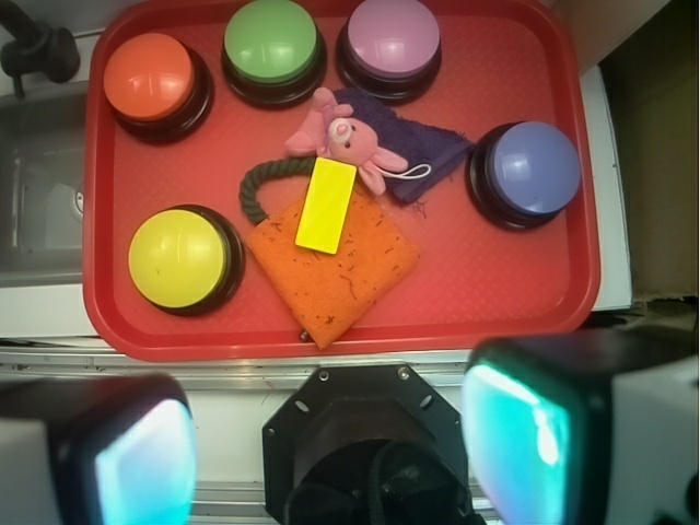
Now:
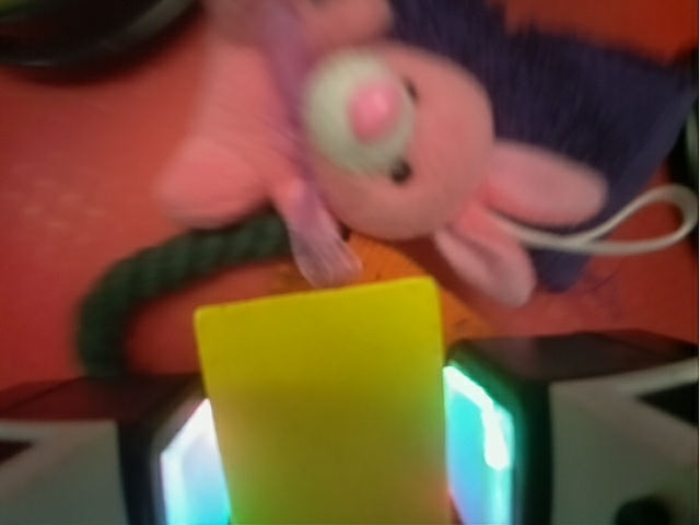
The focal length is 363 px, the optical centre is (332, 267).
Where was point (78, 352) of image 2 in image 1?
[243, 187]
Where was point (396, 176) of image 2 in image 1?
[346, 145]
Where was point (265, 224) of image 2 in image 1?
[311, 159]
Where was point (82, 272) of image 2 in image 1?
[248, 167]
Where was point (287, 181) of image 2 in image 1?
[321, 146]
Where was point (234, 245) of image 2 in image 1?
[301, 165]
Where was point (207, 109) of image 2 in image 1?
[305, 124]
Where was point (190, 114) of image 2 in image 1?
[296, 126]
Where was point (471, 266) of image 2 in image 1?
[367, 179]
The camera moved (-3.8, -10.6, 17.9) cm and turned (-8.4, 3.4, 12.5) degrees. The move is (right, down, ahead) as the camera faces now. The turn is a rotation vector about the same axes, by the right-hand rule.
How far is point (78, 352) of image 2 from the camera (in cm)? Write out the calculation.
Match in image 1: (243, 187)
Lens distortion: too large to triangulate
Estimated depth ≈ 8.7 cm
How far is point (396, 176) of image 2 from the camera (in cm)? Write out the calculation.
Match in image 1: (346, 145)
Lens distortion: small
With the camera's turn undone = (346, 145) rotated by (8.4, -3.4, -12.5) degrees = (290, 85)
Shift in x = 290 − 396 = -106 px
Pixels from centre = 290 − 332 = -42 px
Depth = (focal length × move right − pixels from centre × move ahead) / shift = (363 × (-3.8) − (-42) × 17.9) / (-106) = (-1379.4 − (-751.8)) / (-106) = -627.6 / (-106) = 5.9 cm
